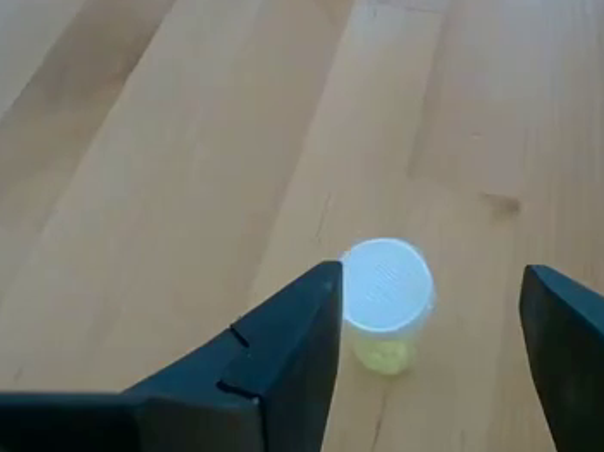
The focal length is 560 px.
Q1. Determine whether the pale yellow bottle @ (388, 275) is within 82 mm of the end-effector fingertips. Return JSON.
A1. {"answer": true}

